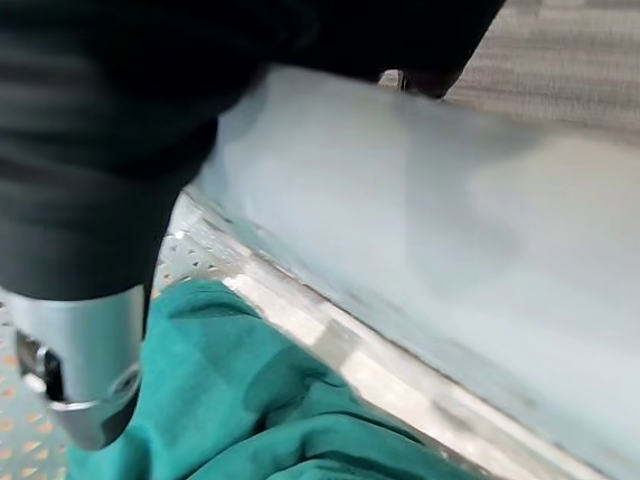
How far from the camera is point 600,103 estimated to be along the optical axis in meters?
0.61

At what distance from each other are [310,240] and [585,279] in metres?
0.06

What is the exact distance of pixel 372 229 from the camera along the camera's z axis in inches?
3.51

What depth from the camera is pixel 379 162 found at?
0.07 m

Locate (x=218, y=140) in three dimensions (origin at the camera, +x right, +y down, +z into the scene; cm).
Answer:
(-2.4, -2.3, 8.5)

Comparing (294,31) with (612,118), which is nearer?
(294,31)

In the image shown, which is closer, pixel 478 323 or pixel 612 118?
pixel 478 323

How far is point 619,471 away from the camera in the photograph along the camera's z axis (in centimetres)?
4.2

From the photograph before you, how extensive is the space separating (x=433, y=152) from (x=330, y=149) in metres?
0.03

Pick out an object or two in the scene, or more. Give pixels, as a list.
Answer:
- teal garment (311,446)

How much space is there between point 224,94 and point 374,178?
3.4 centimetres

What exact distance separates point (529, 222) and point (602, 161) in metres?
0.01

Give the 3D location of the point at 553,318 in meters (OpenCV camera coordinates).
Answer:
(0.052, 0.017, 0.078)

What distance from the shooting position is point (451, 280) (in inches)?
3.53

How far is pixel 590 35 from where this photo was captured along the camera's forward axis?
672 mm

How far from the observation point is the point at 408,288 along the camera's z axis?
0.09 m

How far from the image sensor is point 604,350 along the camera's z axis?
0.06 meters

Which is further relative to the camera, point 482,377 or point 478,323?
point 478,323
